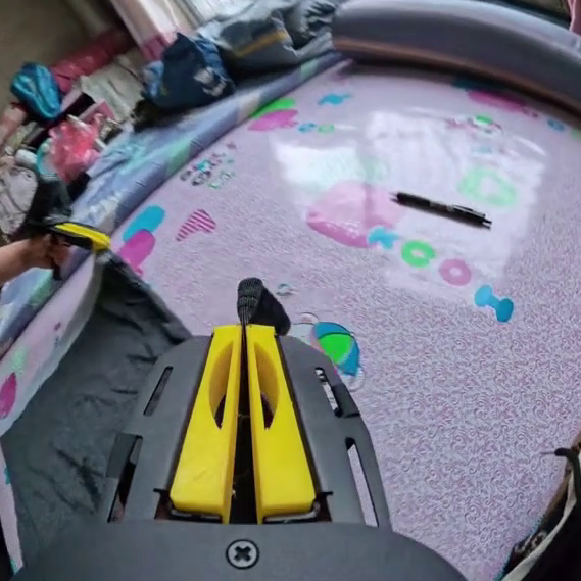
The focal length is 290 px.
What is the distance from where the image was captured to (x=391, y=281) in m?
0.35

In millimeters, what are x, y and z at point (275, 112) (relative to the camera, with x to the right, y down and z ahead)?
(-26, -511, 754)

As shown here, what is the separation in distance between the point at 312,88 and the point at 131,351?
0.89 meters

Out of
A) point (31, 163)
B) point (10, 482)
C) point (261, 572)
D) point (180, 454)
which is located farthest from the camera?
point (31, 163)

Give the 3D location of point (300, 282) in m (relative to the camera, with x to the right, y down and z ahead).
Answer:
(0.014, -0.011, 0.389)

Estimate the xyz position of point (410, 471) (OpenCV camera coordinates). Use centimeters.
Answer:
(12.1, 16.3, 22.8)

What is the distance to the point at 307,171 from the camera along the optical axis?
0.53 meters

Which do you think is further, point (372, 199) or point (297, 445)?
point (372, 199)

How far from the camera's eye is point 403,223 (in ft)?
1.29

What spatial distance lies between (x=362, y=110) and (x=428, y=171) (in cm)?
29.3

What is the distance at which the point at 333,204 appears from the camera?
1.496ft

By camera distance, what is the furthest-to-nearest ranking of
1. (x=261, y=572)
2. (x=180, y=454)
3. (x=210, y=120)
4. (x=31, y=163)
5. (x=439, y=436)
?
(x=31, y=163) → (x=210, y=120) → (x=439, y=436) → (x=180, y=454) → (x=261, y=572)

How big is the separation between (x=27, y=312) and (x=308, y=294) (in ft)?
2.77

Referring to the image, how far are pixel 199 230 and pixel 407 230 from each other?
36.8 cm

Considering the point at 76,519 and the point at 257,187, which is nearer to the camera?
the point at 76,519

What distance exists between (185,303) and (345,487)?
0.42m

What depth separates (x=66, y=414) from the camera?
37.8 centimetres

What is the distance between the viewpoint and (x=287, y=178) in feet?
1.76

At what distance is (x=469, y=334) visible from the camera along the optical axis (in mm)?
283

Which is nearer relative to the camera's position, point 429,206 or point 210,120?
point 429,206

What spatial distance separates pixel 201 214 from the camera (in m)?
0.56

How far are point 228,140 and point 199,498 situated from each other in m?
0.84

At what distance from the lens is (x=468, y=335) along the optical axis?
0.930 feet
